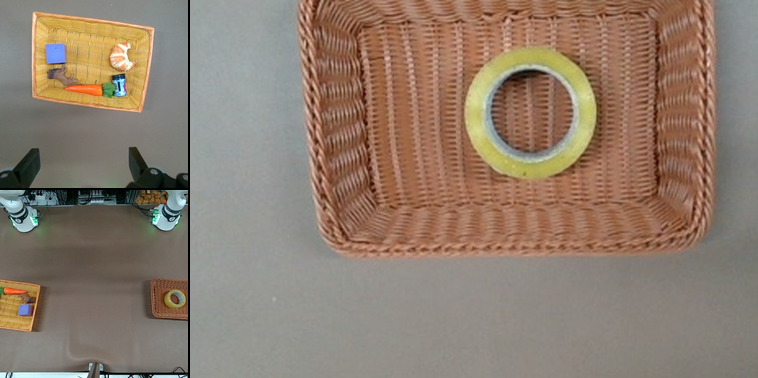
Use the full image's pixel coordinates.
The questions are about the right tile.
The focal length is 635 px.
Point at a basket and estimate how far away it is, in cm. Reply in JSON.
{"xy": [332, 122], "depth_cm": 56.6}
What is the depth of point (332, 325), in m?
0.64
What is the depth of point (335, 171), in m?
0.57
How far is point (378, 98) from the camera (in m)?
0.60
